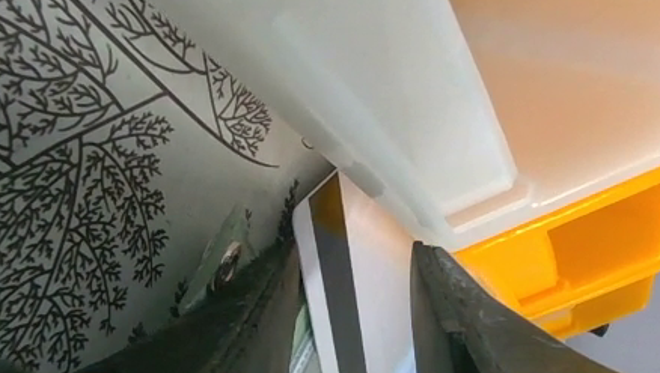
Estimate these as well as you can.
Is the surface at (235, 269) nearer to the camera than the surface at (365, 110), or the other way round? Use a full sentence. Out of the surface at (365, 110) and the surface at (235, 269), closest to the camera is the surface at (365, 110).
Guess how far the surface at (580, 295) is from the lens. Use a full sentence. By my estimate, the surface at (580, 295) is 24.4 centimeters from the camera.
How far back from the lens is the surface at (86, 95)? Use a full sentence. The camera sees the surface at (86, 95) at a depth of 9.5 centimeters.
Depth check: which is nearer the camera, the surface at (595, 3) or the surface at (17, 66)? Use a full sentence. Weighing the surface at (595, 3) against the surface at (17, 66) for camera distance, the nearer is the surface at (17, 66).
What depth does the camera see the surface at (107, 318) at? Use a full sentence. The surface at (107, 318) lies at roughly 11.0 centimeters from the camera.
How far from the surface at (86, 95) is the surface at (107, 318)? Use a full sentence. In the real scene, the surface at (107, 318) and the surface at (86, 95) are separated by 3.8 centimeters, point to point.
